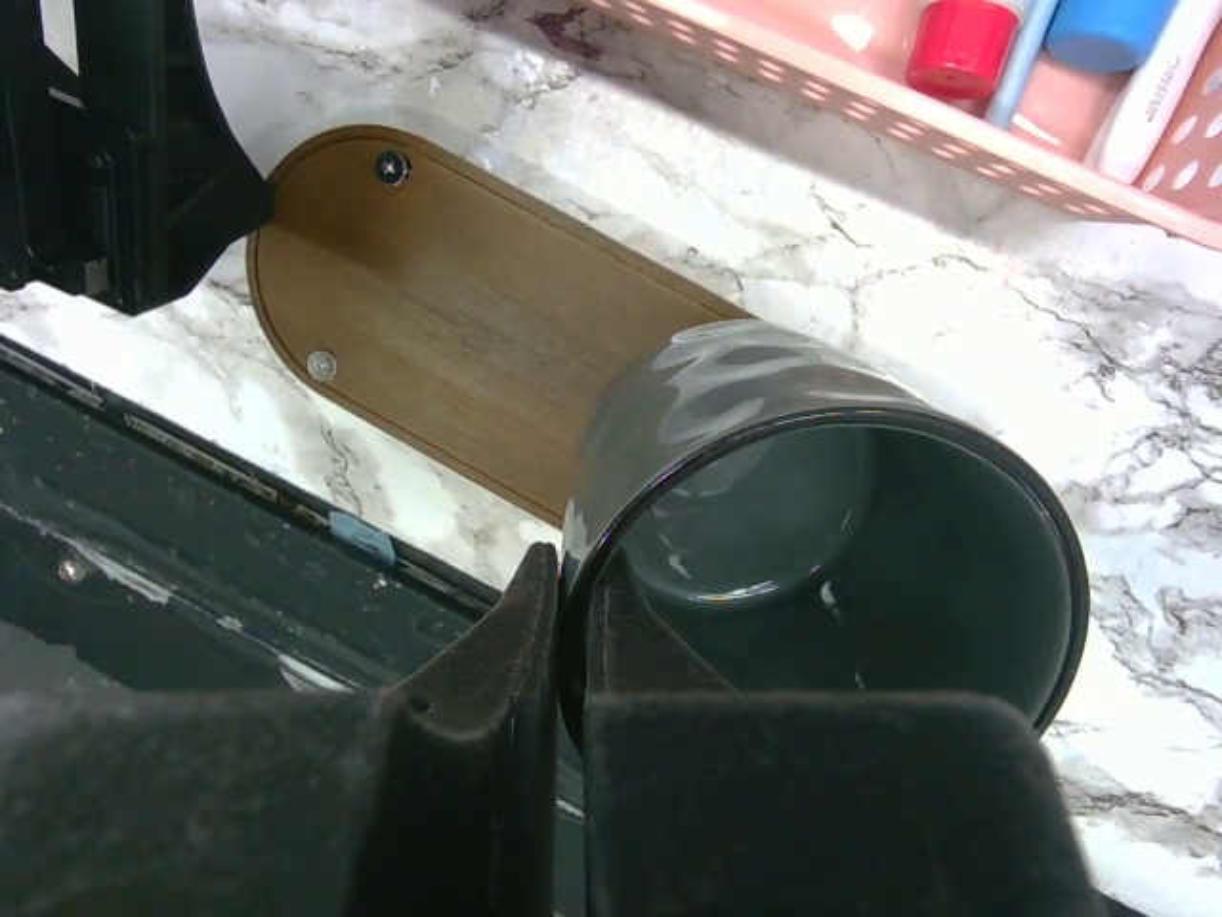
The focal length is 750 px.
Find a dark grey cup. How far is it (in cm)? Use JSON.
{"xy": [833, 535], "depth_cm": 20.1}
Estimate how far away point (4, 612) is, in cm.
36.5
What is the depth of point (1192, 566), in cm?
27.6
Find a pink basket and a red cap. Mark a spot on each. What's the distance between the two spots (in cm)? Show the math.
Pink basket: at (854, 85), depth ≈ 17.9 cm
Red cap: at (965, 37), depth ≈ 21.5 cm
Offset in the image plane ≈ 5.5 cm
Depth offset = 21.5 − 17.9 = 3.6 cm
Straight-line distance = √(offset in the image plane² + depth offset²) = √(5.5² + 3.6²) = 6.6 cm
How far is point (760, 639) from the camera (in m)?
0.19
